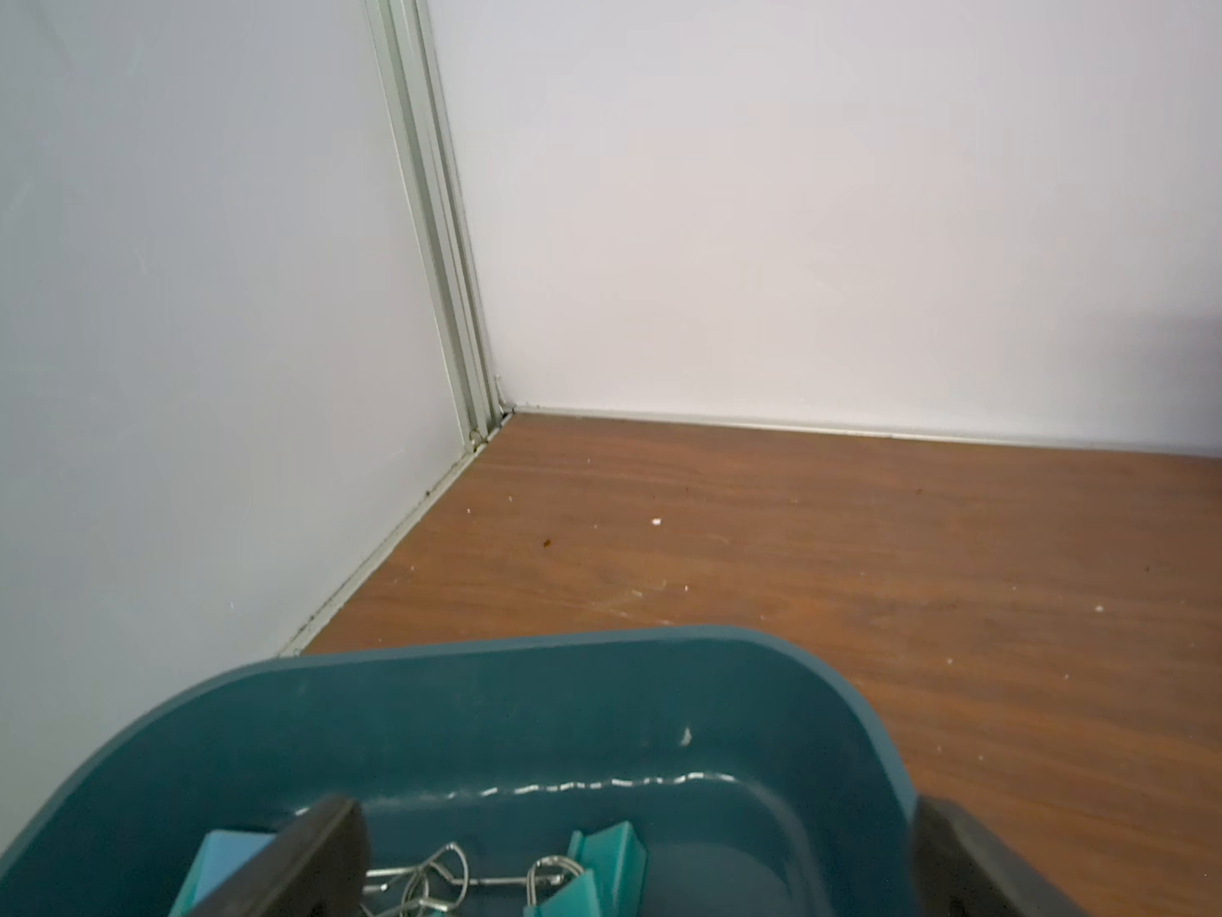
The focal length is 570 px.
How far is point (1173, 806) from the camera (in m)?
0.207
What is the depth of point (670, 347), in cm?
47.5
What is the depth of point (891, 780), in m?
0.155
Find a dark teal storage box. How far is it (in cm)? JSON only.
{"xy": [697, 733], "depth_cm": 21.9}
